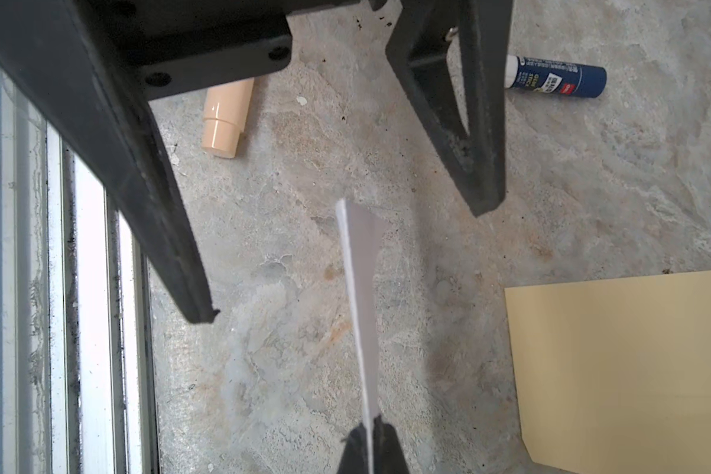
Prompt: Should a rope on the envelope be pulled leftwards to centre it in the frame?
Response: Yes

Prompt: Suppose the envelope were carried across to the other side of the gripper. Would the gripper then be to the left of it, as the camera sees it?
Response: No

